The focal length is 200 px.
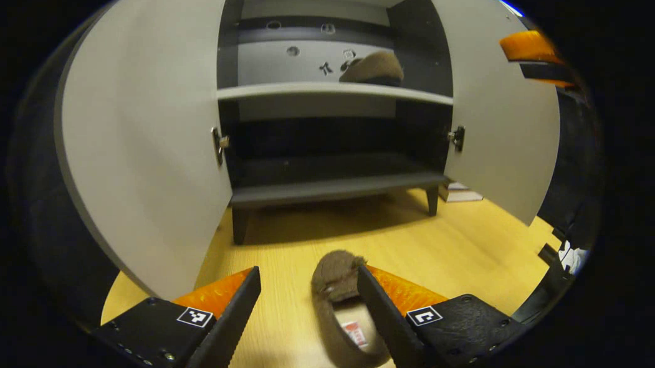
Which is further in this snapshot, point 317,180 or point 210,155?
point 317,180

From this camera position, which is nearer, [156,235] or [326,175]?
[156,235]

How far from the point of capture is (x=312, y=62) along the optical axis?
45.1 centimetres

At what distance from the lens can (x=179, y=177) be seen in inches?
5.91

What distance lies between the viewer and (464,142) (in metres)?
0.325

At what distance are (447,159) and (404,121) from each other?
0.695 ft

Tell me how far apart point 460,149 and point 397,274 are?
0.299m

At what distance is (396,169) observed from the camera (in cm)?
42.7

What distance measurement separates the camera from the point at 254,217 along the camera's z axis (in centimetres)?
44.3

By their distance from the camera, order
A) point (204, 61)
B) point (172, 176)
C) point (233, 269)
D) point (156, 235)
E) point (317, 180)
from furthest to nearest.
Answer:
point (317, 180) > point (233, 269) > point (204, 61) > point (172, 176) > point (156, 235)

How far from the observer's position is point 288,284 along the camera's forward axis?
0.907 ft

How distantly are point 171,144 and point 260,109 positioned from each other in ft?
1.300

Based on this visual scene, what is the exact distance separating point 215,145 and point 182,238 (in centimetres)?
15.6

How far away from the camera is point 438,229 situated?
40.3cm

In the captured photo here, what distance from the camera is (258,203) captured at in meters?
0.311

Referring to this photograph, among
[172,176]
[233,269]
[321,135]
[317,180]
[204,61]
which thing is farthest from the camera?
[321,135]

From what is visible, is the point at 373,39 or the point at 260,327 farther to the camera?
the point at 373,39

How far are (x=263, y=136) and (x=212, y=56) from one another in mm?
320

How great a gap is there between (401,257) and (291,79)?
0.545 metres

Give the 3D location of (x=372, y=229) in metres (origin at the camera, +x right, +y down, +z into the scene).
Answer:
(0.099, 0.111, 0.412)

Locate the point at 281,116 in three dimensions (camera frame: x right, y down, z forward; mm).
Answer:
(-123, -208, 501)

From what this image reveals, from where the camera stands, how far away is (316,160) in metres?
0.483

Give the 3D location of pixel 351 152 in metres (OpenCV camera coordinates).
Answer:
(0.068, -0.098, 0.545)
